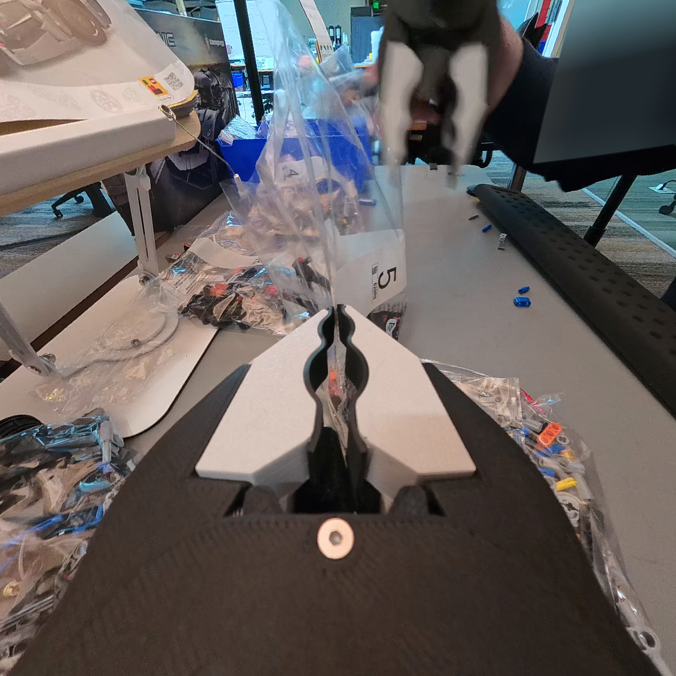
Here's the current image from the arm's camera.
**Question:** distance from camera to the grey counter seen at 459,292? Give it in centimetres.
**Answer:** 34.3

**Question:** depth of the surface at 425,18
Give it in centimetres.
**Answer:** 22.5

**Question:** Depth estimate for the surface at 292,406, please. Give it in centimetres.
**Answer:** 7.9

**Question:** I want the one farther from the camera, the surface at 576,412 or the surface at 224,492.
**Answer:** surface at 576,412

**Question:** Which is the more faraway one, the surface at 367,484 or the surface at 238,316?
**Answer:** surface at 238,316

